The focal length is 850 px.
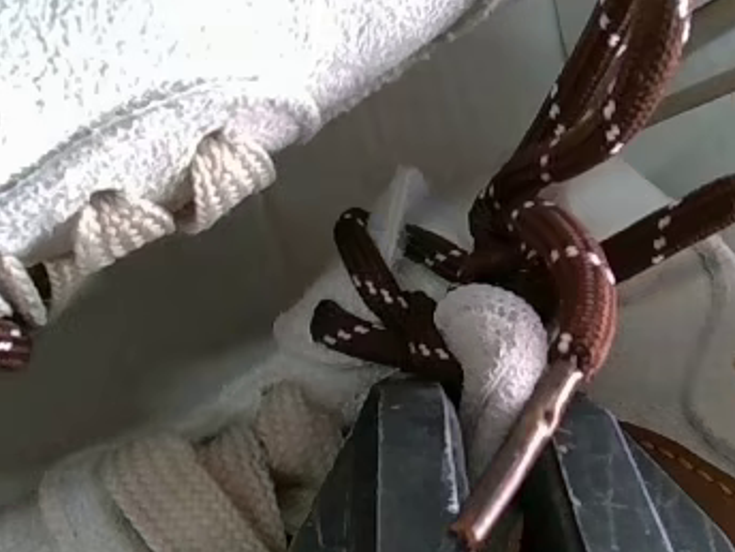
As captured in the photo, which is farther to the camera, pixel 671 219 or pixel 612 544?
pixel 671 219

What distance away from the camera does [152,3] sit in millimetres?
82

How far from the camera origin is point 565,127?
91 mm

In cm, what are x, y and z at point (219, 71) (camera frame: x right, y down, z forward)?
(-1.5, -2.1, 9.0)

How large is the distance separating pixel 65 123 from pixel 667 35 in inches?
2.31

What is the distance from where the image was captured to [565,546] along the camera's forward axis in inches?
2.61

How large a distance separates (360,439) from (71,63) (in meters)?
0.044

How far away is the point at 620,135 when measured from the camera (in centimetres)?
8.7

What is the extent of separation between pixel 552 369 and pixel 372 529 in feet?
0.086

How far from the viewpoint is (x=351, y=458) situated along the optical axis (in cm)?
7.9

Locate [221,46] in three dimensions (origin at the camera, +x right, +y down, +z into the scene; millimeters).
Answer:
(-15, -23, 89)

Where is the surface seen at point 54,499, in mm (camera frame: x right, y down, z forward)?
(-37, 26, 99)

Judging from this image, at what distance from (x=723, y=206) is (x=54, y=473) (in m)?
0.084

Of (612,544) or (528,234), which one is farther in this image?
(528,234)

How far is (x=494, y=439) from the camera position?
0.081 metres

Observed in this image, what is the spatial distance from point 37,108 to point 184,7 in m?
0.017

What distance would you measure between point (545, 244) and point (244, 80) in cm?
3.6

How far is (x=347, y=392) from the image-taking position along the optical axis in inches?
3.94

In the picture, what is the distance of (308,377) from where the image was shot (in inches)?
3.99

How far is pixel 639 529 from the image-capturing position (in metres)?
0.067

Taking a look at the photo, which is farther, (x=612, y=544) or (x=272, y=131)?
(x=272, y=131)
